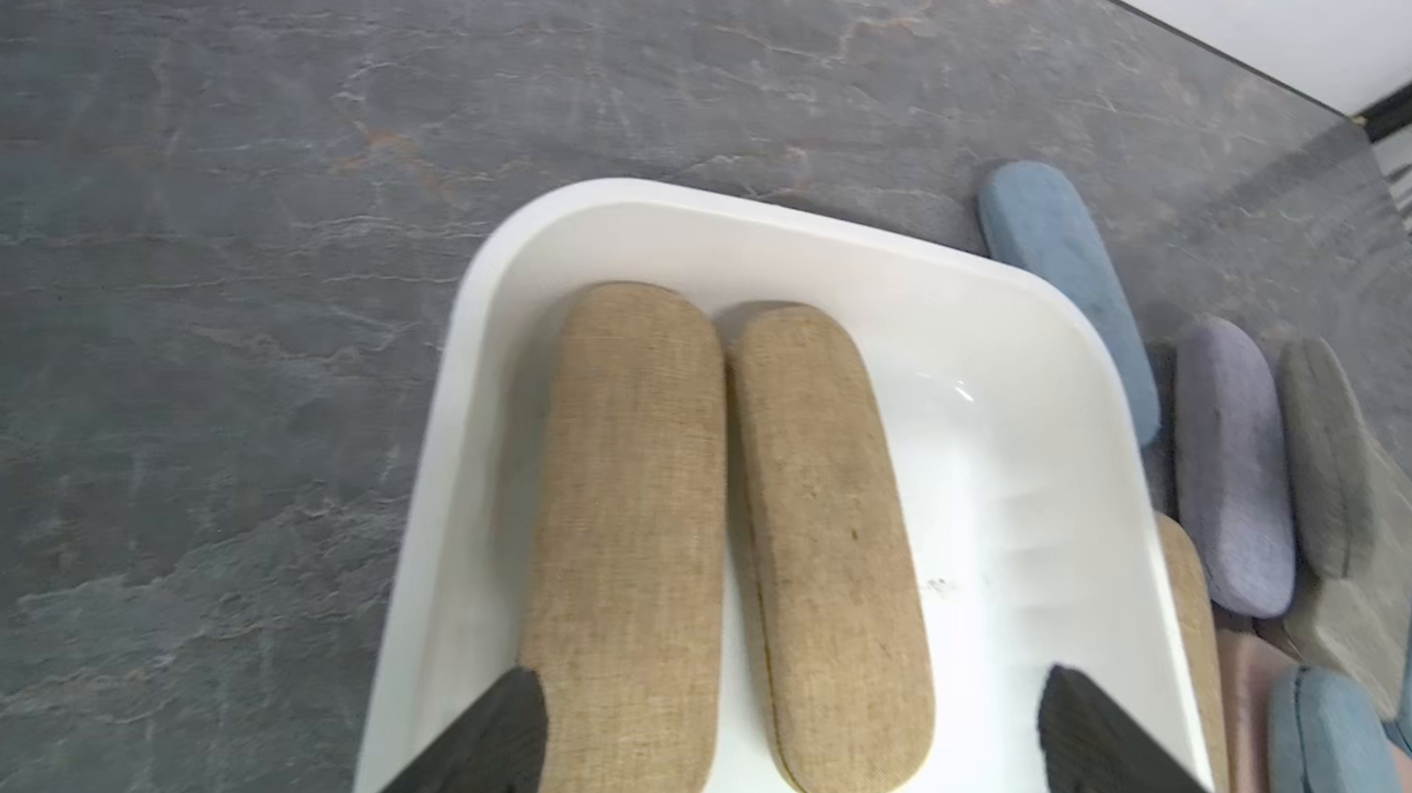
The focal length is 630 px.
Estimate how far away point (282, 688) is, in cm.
17.9
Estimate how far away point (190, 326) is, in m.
0.199
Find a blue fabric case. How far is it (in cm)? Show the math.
Pixel: (1042, 237)
Opposite edges: (994, 173), (1150, 370)
Apparent size = sqrt((1150 - 994)^2 + (370 - 173)^2) = 251 px
True size: about 12.9 cm
Distance from the camera = focal length * true size / apparent size = 630 * 12.9 / 251 = 32.4 cm
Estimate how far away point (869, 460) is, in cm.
23.4
